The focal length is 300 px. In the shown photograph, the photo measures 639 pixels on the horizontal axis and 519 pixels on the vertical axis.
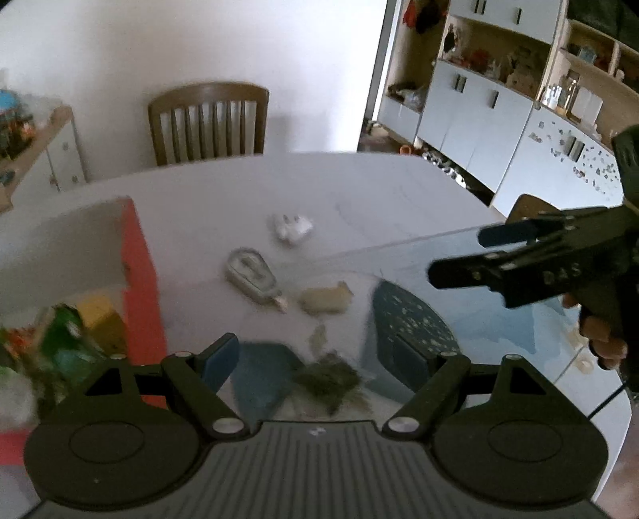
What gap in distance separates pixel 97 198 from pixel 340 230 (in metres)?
0.409

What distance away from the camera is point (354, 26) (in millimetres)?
934

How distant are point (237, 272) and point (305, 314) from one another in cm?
8.7

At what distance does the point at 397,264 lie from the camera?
382mm

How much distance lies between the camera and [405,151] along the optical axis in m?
2.499

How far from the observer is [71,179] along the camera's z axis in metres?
0.734

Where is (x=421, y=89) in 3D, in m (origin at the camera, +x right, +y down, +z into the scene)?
(0.975, -1.631, 2.303)

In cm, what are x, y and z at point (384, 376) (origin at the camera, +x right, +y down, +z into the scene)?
(6.5, 10.6, 26.8)

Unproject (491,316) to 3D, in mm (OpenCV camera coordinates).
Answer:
(226, 66, 336)

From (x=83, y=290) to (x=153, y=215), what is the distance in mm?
157

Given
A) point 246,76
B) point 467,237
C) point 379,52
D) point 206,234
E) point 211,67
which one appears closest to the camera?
point 206,234

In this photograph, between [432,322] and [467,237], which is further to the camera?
[467,237]

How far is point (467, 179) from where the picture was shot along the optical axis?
2.168 m

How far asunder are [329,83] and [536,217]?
118.9cm

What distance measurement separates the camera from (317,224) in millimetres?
416

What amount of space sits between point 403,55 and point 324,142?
6.719 feet

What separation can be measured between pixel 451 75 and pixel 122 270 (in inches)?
100.61

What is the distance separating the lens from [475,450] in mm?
44

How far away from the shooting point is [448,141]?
2155 mm

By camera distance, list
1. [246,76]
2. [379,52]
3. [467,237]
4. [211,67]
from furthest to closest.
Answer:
[379,52]
[246,76]
[211,67]
[467,237]

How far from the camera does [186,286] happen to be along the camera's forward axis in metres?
0.311

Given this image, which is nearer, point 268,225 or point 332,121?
point 268,225

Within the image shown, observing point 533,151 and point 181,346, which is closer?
point 181,346
